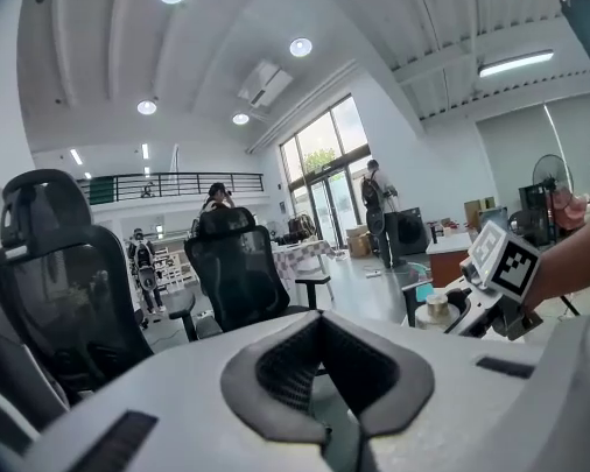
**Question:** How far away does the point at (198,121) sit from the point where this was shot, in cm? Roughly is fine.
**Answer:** 560 centimeters

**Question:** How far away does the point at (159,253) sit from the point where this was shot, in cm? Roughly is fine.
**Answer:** 529 centimeters

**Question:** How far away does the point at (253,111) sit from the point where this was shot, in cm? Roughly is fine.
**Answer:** 518 centimeters

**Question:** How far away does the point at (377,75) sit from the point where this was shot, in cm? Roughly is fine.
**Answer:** 136 centimeters

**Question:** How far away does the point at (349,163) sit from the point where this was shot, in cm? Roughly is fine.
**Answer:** 464 centimeters

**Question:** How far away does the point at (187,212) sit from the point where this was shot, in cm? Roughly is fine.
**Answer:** 579 centimeters

